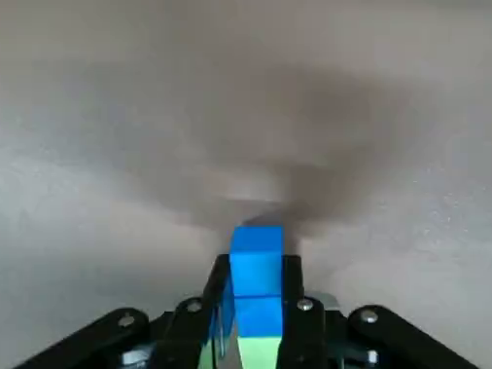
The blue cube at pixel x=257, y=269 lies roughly 2cm from the fingertips.
